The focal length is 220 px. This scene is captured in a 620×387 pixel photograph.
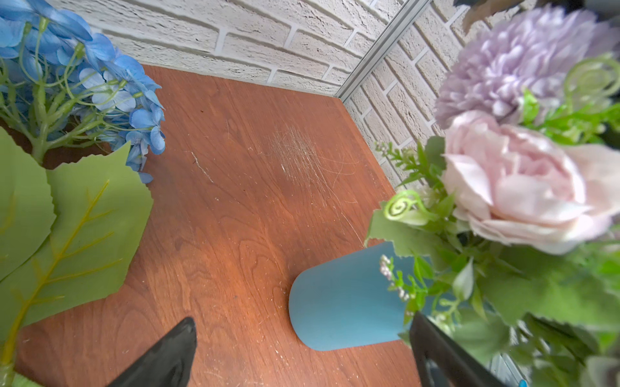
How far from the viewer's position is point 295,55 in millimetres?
509

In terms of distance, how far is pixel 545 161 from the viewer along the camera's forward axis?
0.075 meters

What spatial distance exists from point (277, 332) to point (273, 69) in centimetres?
50.6

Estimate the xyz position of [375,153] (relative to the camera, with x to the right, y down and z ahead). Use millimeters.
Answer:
(226, -144, 691)

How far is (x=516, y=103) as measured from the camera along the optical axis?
0.088m

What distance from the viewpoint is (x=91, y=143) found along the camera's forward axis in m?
0.236

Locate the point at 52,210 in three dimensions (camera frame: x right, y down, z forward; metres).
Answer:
(-0.183, 0.005, 0.157)

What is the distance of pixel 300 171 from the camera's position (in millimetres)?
431

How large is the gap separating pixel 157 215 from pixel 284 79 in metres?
0.442

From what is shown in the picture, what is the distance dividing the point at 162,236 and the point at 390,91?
652 millimetres

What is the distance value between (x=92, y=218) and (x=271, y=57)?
44.8 cm

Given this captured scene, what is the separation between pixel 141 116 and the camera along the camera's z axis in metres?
0.224

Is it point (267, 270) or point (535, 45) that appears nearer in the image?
point (535, 45)

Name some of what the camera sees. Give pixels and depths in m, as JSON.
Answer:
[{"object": "blue hydrangea", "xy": [84, 73], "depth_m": 0.205}]

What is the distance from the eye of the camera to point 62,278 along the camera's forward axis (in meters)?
0.160

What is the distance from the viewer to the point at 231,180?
1.096 ft

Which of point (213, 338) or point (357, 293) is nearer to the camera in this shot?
point (357, 293)

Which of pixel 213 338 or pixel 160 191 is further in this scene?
pixel 160 191
